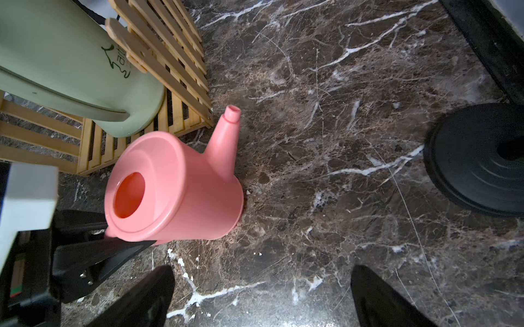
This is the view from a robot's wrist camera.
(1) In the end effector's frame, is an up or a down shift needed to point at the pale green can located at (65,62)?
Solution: Up.
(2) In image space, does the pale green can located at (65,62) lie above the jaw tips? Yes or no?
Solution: Yes.
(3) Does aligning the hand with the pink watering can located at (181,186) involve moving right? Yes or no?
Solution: No.
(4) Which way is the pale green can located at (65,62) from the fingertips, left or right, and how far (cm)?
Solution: 22.9 cm left.
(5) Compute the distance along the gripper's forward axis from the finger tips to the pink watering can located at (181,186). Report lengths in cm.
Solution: 6.1 cm.
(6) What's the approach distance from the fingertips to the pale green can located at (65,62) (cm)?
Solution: 17.8 cm.
